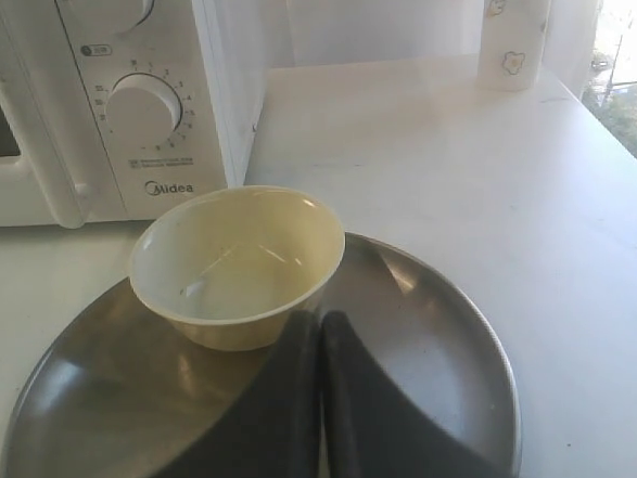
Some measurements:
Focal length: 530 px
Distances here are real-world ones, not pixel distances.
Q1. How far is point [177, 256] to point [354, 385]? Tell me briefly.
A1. Estimated: 11.2 inches.

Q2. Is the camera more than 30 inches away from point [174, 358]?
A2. no

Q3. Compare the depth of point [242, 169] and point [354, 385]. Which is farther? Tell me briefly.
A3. Farther: point [242, 169]

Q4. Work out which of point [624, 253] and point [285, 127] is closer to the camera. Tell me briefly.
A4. I'd say point [624, 253].

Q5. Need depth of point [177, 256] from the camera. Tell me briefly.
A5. Somewhere near 13.9 inches.

